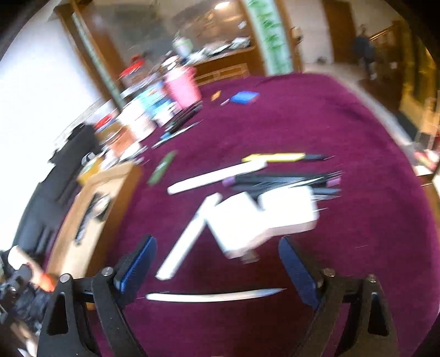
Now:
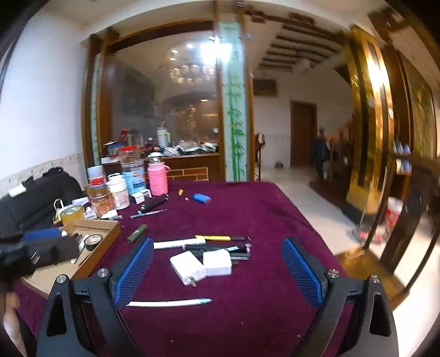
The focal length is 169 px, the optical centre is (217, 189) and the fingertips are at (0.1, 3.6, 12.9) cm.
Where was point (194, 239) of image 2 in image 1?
[246, 165]
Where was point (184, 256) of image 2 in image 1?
[235, 207]
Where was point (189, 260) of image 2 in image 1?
[245, 214]
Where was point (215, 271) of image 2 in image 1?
[289, 229]
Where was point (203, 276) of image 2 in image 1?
[268, 238]
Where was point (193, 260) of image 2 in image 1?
[251, 209]
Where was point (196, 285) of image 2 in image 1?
[257, 258]
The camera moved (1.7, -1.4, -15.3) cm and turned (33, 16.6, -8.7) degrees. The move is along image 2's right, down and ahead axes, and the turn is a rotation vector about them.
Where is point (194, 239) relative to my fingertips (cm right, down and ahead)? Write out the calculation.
Same point in image 1: (246, 165)
Lens distortion: too large to triangulate
Depth by eye ~ 37.4 cm
Right of the camera ~ -5.3 cm
Down from the camera ~ 11.7 cm
From the fingertips = (right, down, depth) - fingertips = (-5.3, 11.7, 37.4) - (0.1, 3.6, 12.9) = (-5.4, 8.1, 24.5) cm
Would closing now pinch that exact spot? no
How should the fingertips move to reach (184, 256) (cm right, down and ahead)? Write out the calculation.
Same point in image 1: (235, 207)
Lens distortion: too large to triangulate
Depth by eye ~ 29.7 cm
Right of the camera ~ -6.2 cm
Down from the camera ~ 12.8 cm
From the fingertips = (right, down, depth) - fingertips = (-6.2, 12.8, 29.7) - (0.1, 3.6, 12.9) = (-6.3, 9.2, 16.8) cm
Would closing now pinch that exact spot? no
